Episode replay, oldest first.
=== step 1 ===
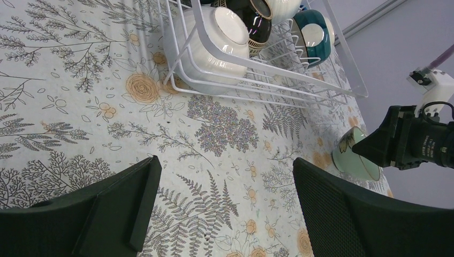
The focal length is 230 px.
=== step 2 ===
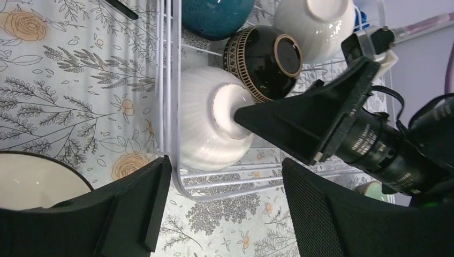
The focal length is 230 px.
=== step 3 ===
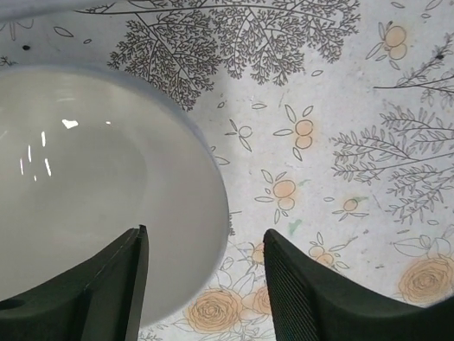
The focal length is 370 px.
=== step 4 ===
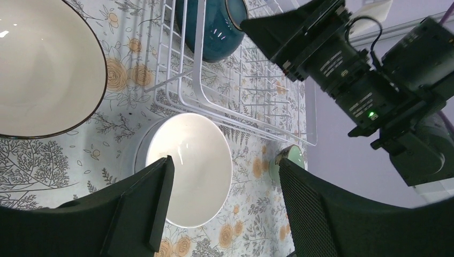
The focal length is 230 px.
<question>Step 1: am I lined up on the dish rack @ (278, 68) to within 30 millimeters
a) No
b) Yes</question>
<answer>a)</answer>
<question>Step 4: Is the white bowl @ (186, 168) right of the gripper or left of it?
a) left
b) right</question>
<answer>a)</answer>
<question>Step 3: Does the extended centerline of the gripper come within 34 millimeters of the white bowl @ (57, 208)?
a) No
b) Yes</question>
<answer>a)</answer>
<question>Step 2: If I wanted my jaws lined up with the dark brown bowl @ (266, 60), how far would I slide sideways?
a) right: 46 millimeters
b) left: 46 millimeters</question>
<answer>a)</answer>
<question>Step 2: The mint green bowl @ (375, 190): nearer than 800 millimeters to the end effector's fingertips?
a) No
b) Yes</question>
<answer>b)</answer>
